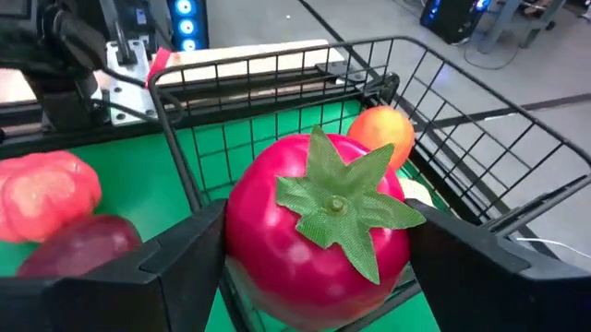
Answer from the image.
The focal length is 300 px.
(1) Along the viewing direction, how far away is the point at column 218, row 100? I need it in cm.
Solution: 38.7
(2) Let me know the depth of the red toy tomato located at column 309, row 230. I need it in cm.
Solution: 8.3
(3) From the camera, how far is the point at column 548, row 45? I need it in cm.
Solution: 303.8
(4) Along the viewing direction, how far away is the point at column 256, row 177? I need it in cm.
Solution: 9.7
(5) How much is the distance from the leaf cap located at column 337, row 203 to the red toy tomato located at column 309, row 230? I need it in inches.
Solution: 0.5
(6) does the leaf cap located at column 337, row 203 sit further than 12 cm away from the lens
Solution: no
